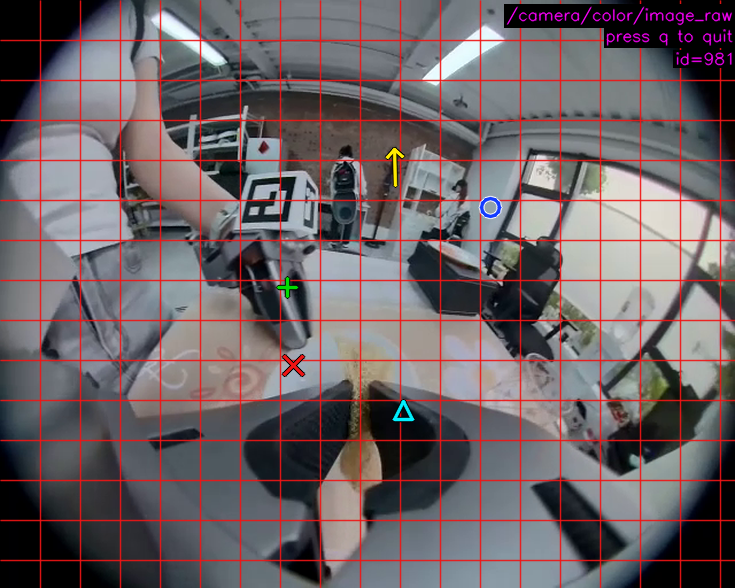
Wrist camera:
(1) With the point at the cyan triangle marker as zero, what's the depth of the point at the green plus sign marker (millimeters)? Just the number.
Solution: 105
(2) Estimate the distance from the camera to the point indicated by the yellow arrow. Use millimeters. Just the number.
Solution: 2390
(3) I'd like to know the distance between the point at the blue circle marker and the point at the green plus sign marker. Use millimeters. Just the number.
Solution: 3286
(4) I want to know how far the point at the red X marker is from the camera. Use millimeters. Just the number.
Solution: 190
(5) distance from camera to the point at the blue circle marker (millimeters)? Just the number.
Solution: 2236
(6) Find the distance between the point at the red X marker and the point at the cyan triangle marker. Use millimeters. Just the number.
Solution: 155
